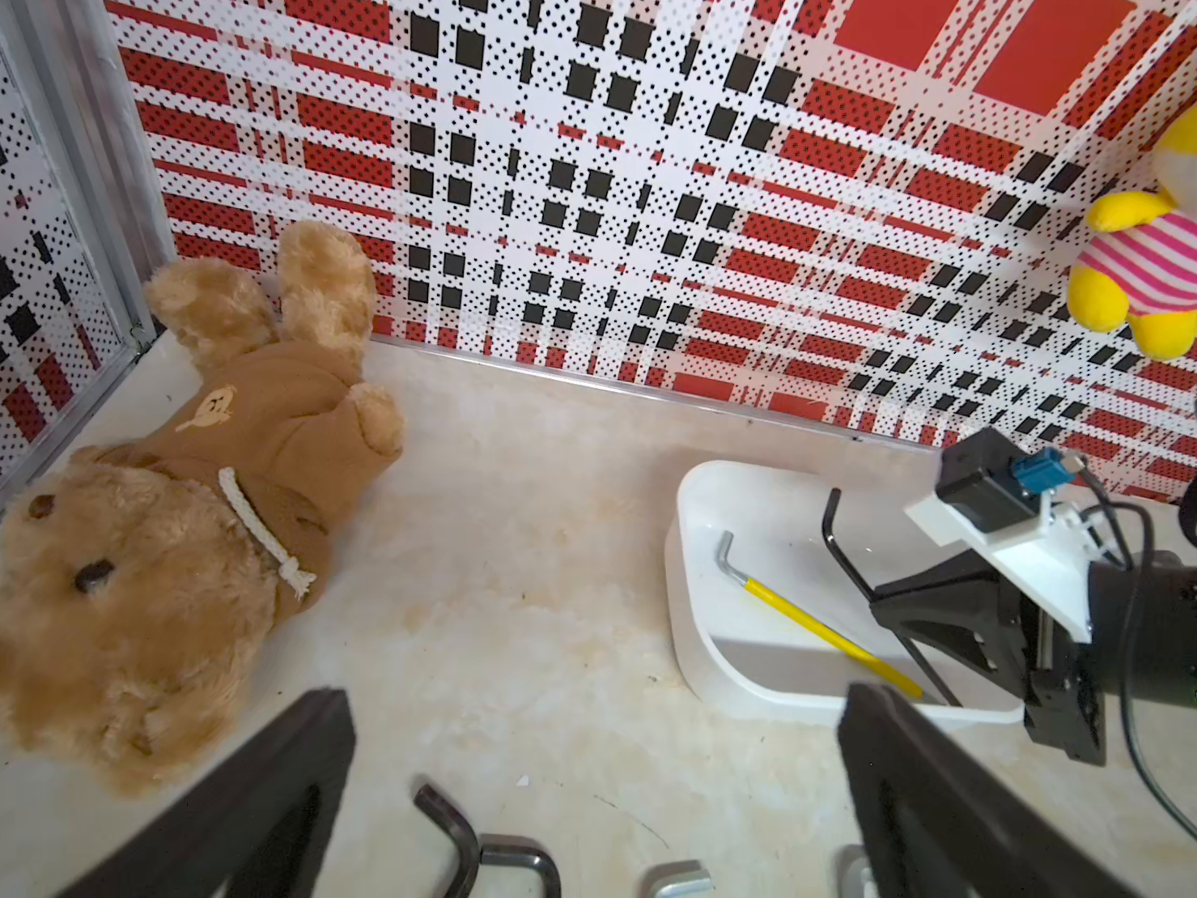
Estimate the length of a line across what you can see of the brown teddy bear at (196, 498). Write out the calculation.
True size: about 14.6 cm
Edges: (109, 444), (327, 580)
Size in pixels = sqrt((327 - 109)^2 + (580 - 444)^2) = 257 px
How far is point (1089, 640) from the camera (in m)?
0.250
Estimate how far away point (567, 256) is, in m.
0.501
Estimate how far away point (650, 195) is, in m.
0.462
